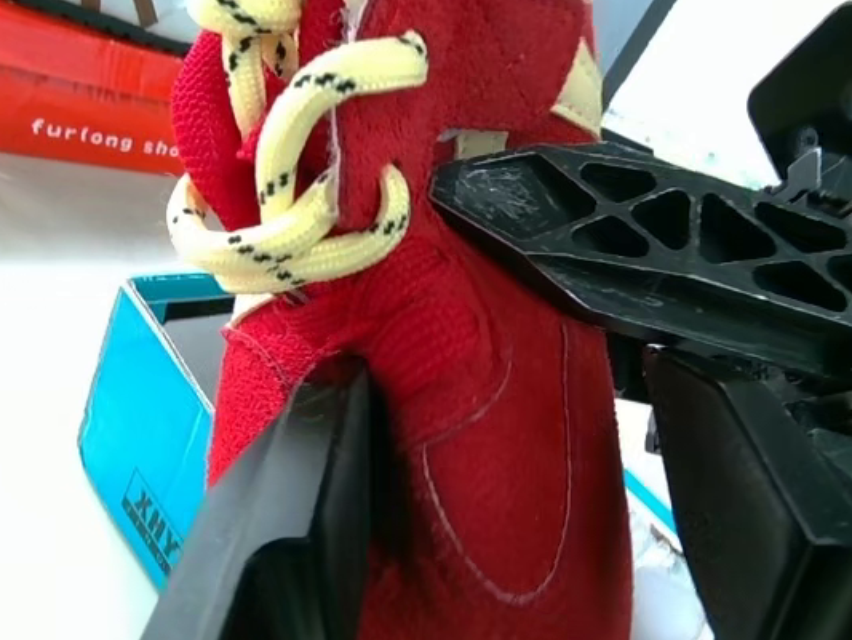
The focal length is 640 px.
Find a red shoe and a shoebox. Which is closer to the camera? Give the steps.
Red shoe: at (505, 573), depth ≈ 8.6 cm
Shoebox: at (51, 88), depth ≈ 28.4 cm
Compare the depths: 8.6 < 28.4
Closer to the camera: red shoe
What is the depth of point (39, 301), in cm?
25.5
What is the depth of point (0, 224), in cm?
27.3
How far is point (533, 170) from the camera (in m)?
0.094
